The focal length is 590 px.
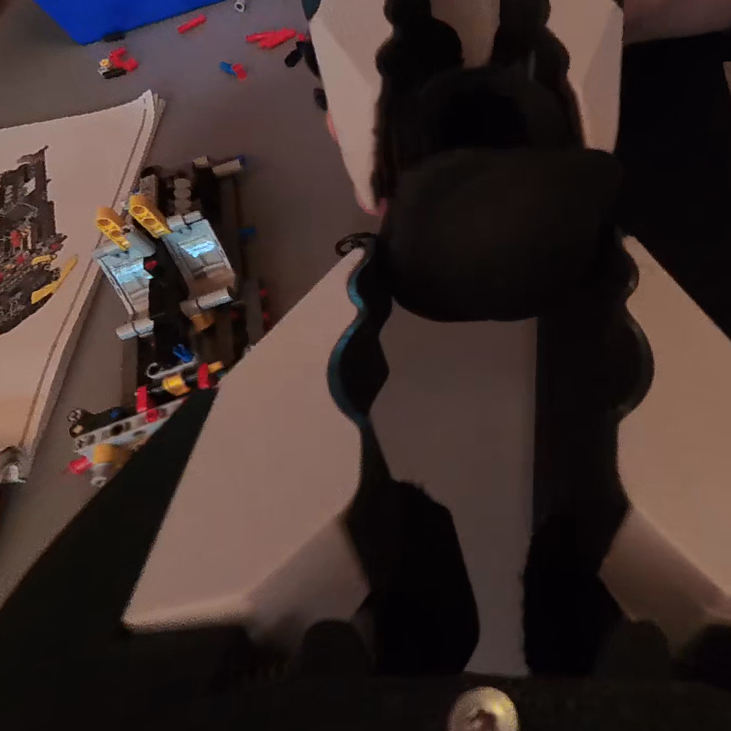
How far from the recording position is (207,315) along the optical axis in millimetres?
310

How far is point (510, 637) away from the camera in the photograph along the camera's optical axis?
0.209 metres

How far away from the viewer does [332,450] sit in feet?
0.281

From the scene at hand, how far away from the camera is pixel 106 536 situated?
80mm

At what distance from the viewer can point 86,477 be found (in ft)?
1.018

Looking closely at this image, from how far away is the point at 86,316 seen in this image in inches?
14.35

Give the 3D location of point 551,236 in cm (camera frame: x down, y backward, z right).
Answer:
(-2.5, -10.7, 3.7)

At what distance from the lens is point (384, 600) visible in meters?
0.227

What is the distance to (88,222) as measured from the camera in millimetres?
400

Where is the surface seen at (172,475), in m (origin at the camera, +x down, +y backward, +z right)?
(0.014, -0.087, -0.024)

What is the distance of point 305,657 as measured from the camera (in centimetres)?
6.4
